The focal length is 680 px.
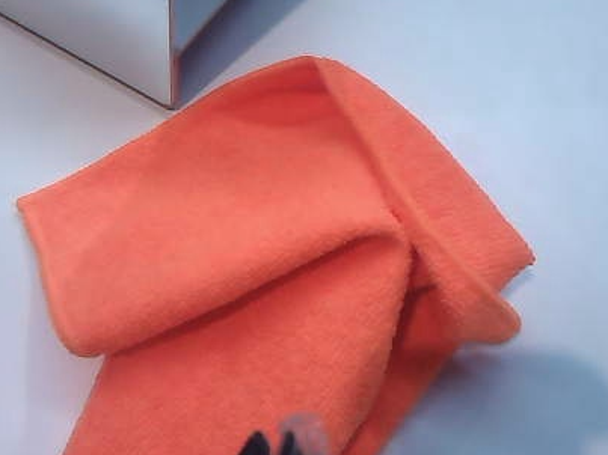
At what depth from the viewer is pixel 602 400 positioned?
26.6 cm

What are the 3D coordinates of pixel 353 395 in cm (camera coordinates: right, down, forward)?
(1.6, 5.5, 22.9)

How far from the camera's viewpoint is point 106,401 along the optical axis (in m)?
0.247

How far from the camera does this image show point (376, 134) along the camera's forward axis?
24.5 centimetres

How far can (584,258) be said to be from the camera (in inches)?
11.09

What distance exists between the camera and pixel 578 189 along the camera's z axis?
290 mm

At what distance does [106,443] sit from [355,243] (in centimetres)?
10.7

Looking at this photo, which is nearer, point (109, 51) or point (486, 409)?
point (486, 409)

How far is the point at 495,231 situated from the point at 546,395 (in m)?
0.077

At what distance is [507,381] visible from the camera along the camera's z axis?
268 millimetres

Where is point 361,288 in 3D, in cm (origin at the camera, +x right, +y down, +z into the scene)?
(1.9, 2.0, 22.9)

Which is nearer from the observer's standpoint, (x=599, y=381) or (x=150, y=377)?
(x=150, y=377)

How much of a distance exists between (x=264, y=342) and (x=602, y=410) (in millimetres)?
135

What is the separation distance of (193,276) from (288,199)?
4.2 centimetres

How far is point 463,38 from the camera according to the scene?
0.311 metres

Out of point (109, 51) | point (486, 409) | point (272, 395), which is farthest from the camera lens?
point (109, 51)

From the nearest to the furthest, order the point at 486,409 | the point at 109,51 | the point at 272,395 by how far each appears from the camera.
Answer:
the point at 272,395 → the point at 486,409 → the point at 109,51

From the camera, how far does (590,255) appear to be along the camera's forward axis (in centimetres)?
28.2

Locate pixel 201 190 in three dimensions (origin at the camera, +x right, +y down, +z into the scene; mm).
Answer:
(-40, -14, 269)

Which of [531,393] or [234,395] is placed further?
[531,393]

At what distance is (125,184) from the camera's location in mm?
287

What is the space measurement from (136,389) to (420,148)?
0.429 ft
